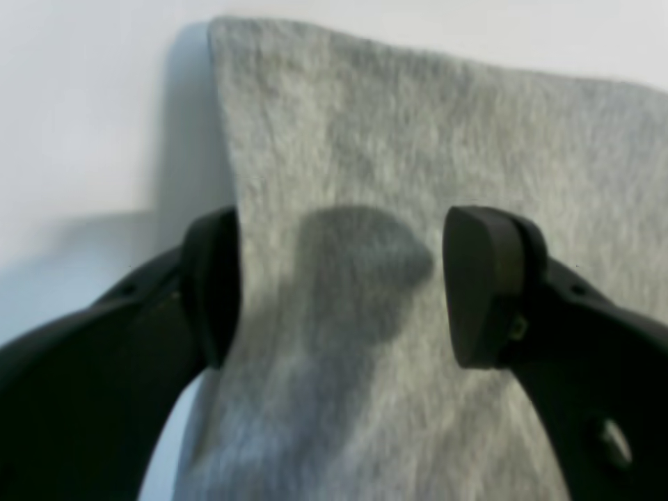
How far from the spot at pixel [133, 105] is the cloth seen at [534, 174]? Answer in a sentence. I'd say 12.4 cm.
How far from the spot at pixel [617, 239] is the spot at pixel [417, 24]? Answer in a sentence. I'd say 9.9 cm.
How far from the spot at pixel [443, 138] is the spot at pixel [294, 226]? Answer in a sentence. I'd say 5.0 cm.
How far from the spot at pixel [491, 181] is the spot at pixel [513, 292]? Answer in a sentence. I'd say 4.7 cm.
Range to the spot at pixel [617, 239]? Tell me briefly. 11.2 cm from the camera.
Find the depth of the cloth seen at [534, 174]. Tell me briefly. 11.1 cm or so.
